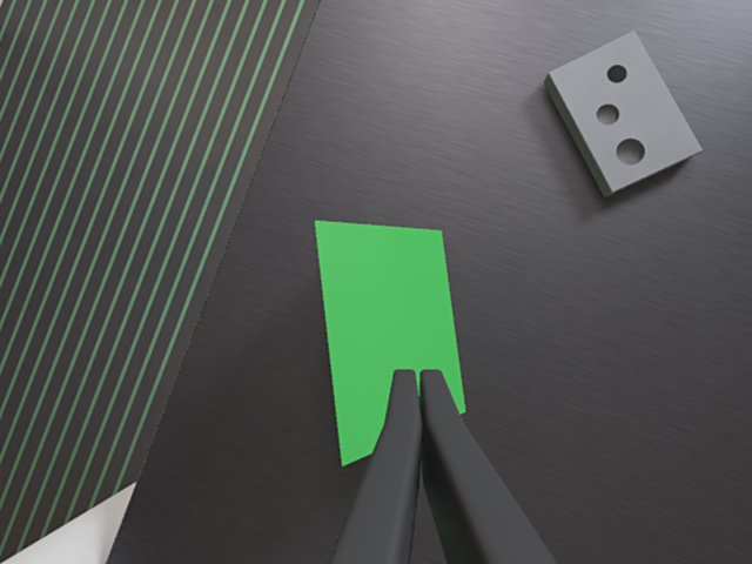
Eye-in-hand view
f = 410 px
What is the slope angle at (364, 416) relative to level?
Approx. 50 deg.
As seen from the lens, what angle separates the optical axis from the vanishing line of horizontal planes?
Approx. 82 deg.
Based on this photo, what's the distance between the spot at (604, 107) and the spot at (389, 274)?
Approx. 16.2 centimeters.
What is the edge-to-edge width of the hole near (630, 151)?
Approx. 1.6 centimeters.
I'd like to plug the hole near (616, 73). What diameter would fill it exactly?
Approx. 1.1 centimeters.
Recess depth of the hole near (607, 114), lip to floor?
Approx. 0.5 centimeters.
